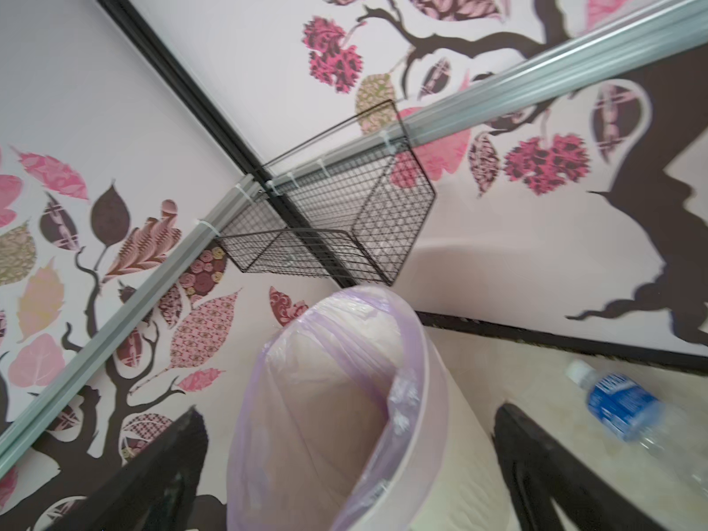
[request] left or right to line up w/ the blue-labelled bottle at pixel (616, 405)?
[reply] Right.
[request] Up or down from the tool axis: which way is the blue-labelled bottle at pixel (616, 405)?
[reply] Down.
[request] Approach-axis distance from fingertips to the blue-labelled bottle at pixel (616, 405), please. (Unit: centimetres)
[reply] 17.8 cm.
